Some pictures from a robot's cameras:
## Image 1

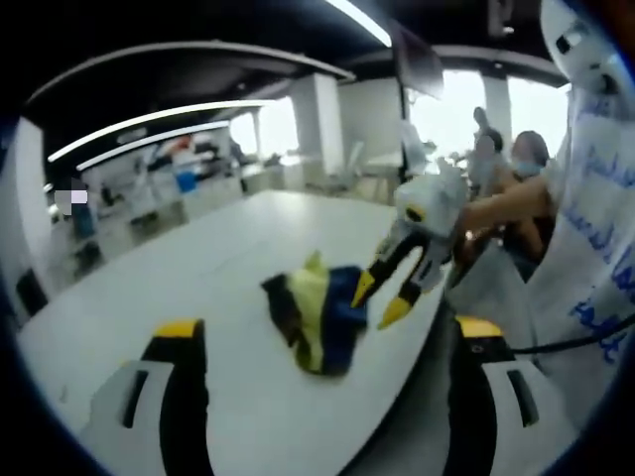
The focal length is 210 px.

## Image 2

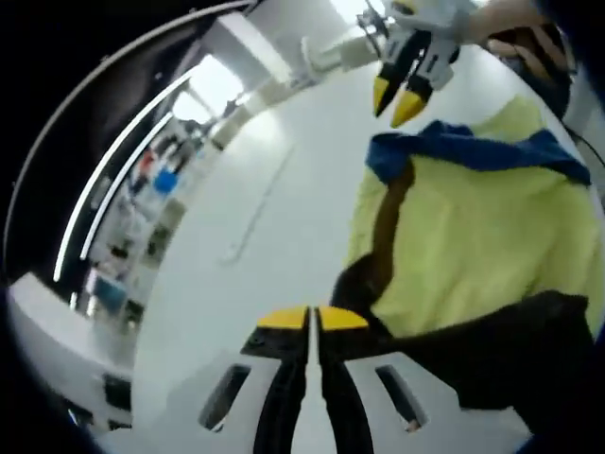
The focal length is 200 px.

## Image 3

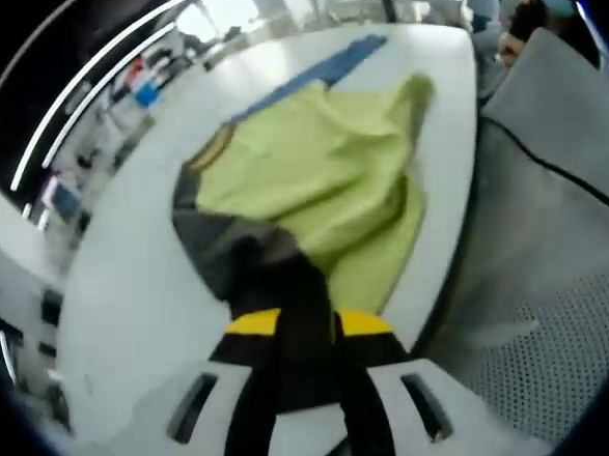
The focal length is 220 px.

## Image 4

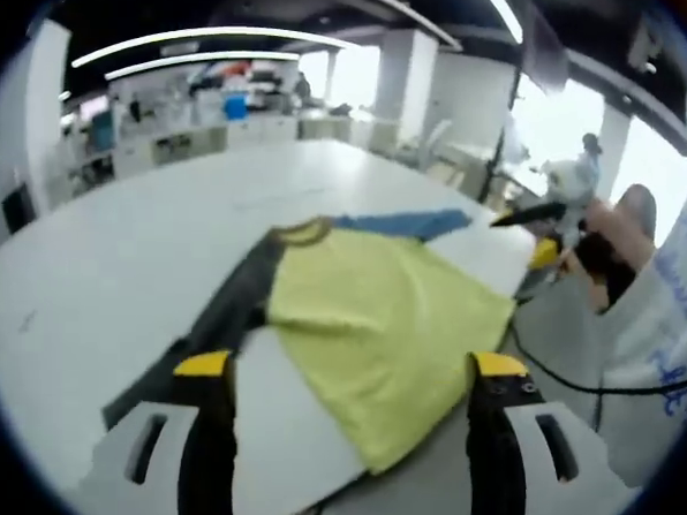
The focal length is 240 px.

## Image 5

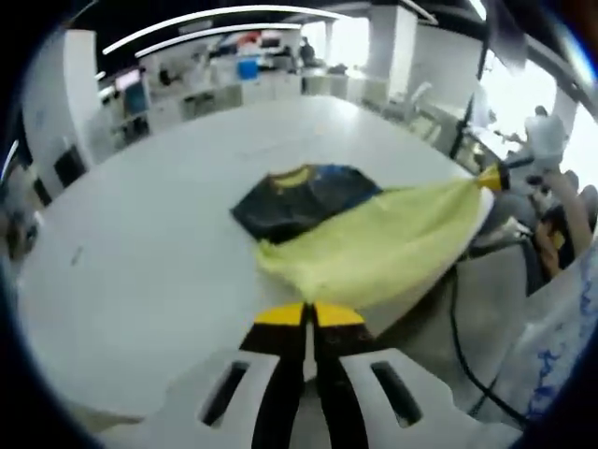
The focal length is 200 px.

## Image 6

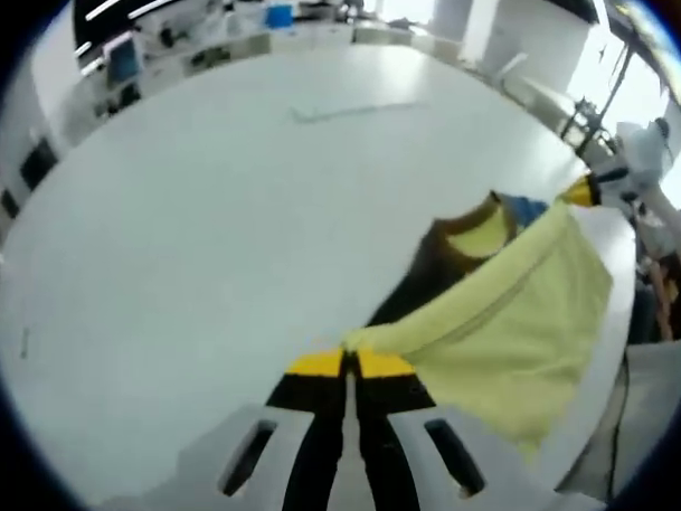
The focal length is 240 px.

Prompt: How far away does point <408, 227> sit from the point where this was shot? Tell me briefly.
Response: 0.21 meters from the camera.

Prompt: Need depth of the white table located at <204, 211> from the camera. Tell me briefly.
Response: Roughly 0.21 meters.

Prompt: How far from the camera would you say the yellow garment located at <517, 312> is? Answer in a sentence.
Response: The camera is 0.16 meters from the yellow garment located at <517, 312>.

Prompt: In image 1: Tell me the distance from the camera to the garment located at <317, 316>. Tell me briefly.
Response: Estimated at 0.33 meters.

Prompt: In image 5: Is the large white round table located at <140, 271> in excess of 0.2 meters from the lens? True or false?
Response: true

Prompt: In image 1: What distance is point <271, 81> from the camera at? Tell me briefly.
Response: Around 3.87 meters.

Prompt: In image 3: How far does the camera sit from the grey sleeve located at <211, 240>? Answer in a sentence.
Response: It's 0.21 meters away.

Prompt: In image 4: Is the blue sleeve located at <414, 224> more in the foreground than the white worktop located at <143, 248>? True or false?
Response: false

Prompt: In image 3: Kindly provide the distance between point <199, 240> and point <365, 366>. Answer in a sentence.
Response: It comes to 0.21 meters.

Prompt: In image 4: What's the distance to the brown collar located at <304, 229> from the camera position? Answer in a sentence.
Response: Its depth is about 0.50 meters.

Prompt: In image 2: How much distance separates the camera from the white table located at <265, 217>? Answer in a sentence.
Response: The white table located at <265, 217> sits about 0.36 meters away.

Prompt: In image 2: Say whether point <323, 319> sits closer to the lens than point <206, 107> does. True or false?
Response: true

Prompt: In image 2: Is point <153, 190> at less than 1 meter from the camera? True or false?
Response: false

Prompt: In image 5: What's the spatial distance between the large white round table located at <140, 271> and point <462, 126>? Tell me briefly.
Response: Just about 1.27 meters.

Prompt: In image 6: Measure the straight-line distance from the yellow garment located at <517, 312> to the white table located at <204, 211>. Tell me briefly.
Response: Best guess: 0.31 meters.

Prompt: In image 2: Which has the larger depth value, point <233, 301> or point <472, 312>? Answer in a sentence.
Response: Point <233, 301> is the farther one.

